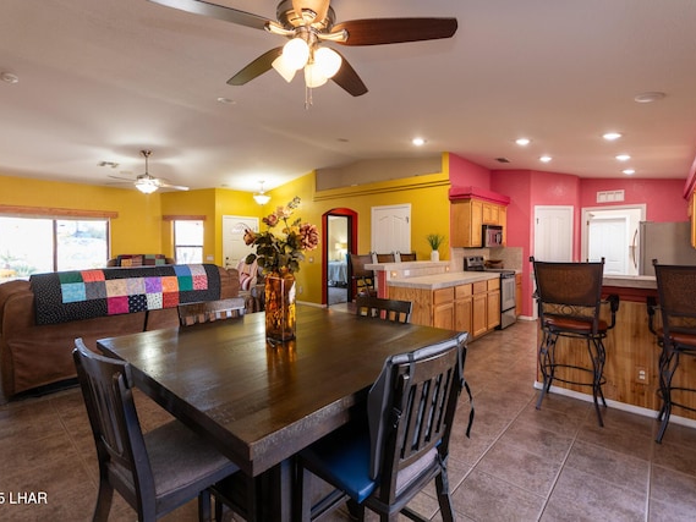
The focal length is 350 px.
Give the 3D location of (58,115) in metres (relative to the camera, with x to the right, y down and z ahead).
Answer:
(-3.25, -1.63, 3.95)

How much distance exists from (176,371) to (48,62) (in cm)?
317

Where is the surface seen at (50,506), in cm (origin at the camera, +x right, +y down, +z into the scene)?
(-149, 123, 177)

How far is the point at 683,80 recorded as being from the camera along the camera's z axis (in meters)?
2.57

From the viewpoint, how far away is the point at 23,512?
173 cm

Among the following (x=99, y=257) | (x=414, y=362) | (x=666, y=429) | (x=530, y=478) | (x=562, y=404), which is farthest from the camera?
(x=99, y=257)

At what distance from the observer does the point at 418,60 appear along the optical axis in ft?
8.93

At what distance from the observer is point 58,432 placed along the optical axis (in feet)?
8.07

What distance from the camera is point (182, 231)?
8.21 metres

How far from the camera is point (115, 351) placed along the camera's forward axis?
64.0 inches

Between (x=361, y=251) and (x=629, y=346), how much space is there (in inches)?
185

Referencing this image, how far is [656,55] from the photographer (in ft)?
7.53

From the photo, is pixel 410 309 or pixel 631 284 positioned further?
pixel 631 284

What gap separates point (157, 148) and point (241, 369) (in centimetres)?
511

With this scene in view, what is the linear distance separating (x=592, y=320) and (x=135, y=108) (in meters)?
4.89

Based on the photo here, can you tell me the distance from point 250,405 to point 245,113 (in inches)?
156

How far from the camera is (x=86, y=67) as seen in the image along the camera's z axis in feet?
9.91

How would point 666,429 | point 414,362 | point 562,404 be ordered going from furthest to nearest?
1. point 562,404
2. point 666,429
3. point 414,362

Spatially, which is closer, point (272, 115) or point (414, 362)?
point (414, 362)

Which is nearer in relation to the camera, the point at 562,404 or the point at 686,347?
the point at 686,347

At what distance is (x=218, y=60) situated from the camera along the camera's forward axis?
2.94 m

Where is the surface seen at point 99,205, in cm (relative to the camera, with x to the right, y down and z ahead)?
(-515, -115, 732)

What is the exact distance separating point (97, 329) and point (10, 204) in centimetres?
516
